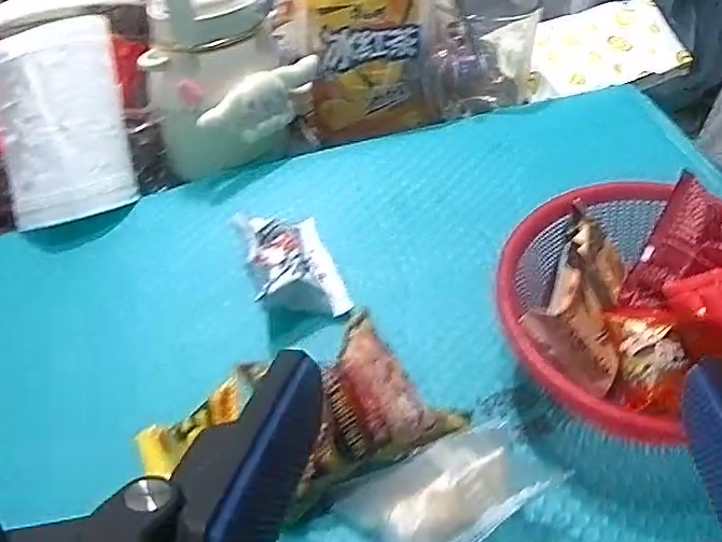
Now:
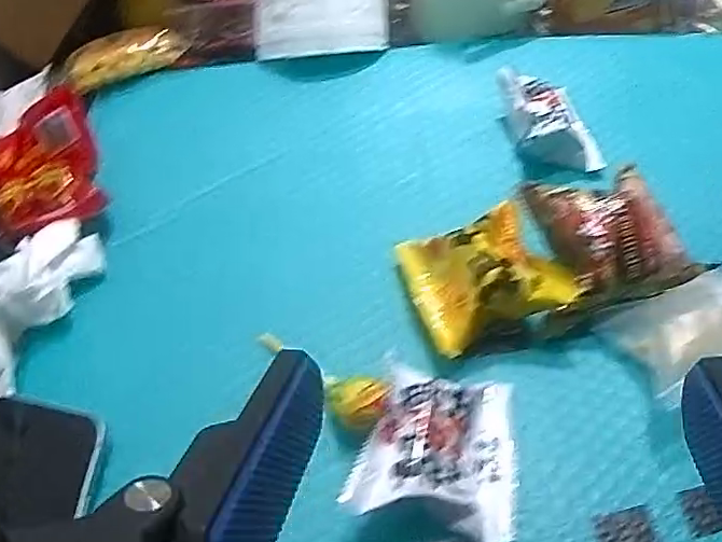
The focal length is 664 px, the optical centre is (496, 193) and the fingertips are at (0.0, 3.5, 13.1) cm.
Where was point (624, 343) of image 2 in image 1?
[365, 519]
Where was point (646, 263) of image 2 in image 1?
[373, 437]
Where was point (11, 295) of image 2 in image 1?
out of view
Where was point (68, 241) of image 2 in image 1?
out of view
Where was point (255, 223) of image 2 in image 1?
[20, 419]
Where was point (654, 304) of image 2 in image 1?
[395, 472]
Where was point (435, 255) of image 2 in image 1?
[165, 448]
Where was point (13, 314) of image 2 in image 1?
out of view
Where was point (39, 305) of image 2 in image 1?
out of view
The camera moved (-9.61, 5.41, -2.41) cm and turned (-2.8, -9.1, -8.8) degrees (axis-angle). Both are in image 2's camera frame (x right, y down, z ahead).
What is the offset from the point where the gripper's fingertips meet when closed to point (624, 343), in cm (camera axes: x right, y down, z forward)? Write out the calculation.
In image 1: (365, 519)
Lens distortion: too large to triangulate
Depth ≈ 30.0 cm
Right of the camera ≈ 6.0 cm
Down from the camera ≈ 7.0 cm
From the fingertips = (right, down, depth) − fingertips = (6.0, 7.0, 30.0) − (0.0, 3.5, 13.1) = (6.0, 3.5, 16.9) cm
Is that point where the fingertips would close? no
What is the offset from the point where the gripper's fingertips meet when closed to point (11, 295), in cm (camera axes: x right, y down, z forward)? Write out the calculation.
In image 1: out of view, so can't triangulate
Depth ≈ 24.7 cm
Right of the camera ≈ -22.7 cm
Down from the camera ≈ 4.8 cm
From the fingertips = (right, down, depth) − fingertips = (-22.7, 4.8, 24.7) − (0.0, 3.5, 13.1) = (-22.7, 1.3, 11.6) cm
Is that point where the fingertips would close? no
